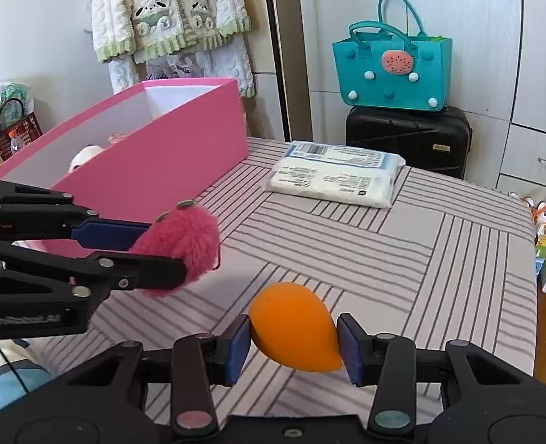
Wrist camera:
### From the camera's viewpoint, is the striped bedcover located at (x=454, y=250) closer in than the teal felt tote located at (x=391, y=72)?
Yes.

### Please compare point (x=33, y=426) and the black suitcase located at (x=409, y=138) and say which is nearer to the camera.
Point (x=33, y=426).

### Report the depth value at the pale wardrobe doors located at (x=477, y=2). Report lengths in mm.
645 mm.

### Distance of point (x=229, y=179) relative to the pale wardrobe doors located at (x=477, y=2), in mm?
855 mm.

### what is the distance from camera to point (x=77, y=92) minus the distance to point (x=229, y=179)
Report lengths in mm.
891 mm.

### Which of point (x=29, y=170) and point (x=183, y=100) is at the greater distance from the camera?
Point (x=183, y=100).

